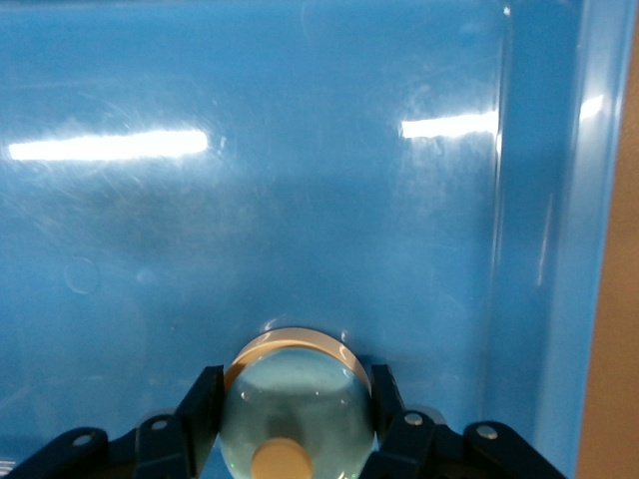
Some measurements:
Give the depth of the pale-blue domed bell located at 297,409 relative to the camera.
5.2 inches
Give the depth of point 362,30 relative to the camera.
5.4 inches
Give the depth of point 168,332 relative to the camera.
6.6 inches
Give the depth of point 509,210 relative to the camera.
5.5 inches
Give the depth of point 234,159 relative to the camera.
5.9 inches
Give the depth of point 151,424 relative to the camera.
4.4 inches
